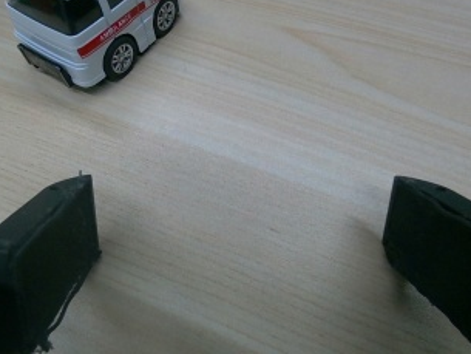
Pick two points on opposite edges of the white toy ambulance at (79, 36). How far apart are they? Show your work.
Physical size ≈ 5.4 cm
Edge pixels: (16, 36), (162, 36)
Size in pixels = 162 - 16 = 146 px
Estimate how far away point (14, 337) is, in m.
0.057
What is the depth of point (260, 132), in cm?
11.9
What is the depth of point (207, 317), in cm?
9.0
